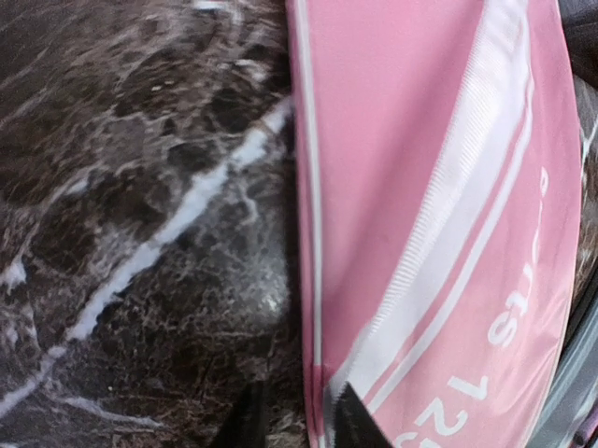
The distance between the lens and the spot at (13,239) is 6.4 centimetres.
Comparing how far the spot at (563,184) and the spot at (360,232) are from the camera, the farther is the spot at (563,184).
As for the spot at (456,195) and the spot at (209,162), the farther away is the spot at (456,195).
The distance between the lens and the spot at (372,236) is 9.6 centimetres.
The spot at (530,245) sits 13.7 centimetres from the camera.
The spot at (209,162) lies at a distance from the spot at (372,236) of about 5.3 centimetres.
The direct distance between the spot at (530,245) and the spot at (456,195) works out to 7.5 centimetres.
